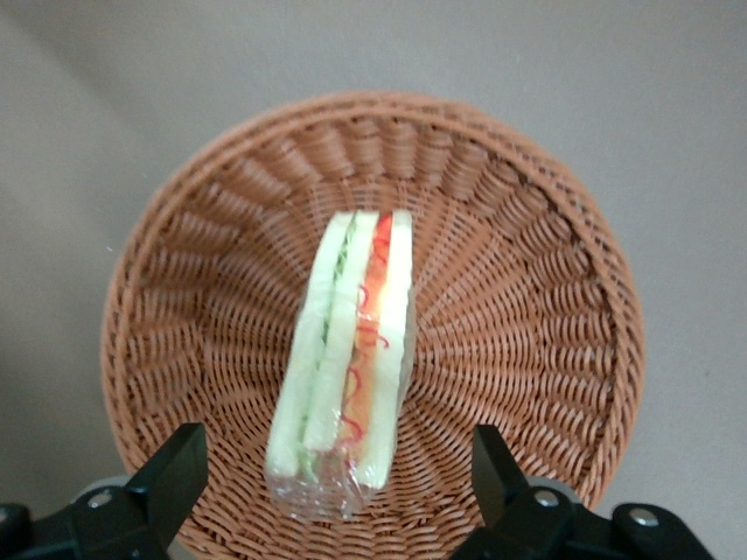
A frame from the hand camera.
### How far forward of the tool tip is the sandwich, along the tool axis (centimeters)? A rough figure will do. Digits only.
3

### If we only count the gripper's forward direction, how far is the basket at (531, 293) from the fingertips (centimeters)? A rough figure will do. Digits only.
13

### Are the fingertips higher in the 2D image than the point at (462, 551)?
yes

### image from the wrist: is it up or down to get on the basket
up

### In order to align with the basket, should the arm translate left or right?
right

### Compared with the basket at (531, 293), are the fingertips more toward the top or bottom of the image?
bottom

